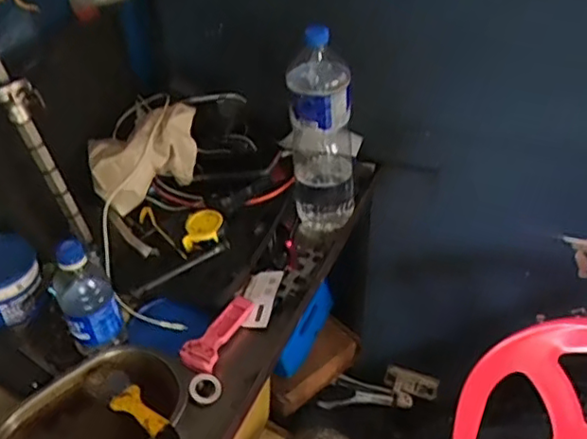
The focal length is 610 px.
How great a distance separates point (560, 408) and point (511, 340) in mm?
136

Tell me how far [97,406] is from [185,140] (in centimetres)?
38.3

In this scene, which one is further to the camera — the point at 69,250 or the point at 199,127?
the point at 199,127

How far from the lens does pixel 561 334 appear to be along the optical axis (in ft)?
2.888

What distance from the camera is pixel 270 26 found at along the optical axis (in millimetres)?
918

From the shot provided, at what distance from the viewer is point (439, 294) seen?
3.967 feet

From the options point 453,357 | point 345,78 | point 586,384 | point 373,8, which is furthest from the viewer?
point 453,357

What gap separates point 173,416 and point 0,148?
0.395m

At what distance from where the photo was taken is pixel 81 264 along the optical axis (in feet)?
2.296

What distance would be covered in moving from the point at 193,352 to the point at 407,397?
769 mm

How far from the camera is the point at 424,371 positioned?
1345 mm

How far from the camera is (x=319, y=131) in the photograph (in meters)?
0.842

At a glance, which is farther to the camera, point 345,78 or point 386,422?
point 386,422

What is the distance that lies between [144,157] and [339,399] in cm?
71.0

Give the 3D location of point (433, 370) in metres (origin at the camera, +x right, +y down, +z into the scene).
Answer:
(0.304, 0.329, 1.336)

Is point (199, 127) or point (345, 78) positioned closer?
point (345, 78)

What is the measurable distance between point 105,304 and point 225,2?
52.7 cm

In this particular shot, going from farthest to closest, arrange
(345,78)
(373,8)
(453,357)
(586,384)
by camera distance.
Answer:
1. (453,357)
2. (586,384)
3. (345,78)
4. (373,8)

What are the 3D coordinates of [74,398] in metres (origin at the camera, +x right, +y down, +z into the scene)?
(-0.253, 0.207, 0.707)

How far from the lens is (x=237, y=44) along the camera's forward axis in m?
1.028

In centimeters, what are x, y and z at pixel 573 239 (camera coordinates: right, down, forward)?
(45.7, 3.3, 100.2)

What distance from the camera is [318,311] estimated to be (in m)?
1.235

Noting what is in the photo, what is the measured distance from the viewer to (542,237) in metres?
1.028
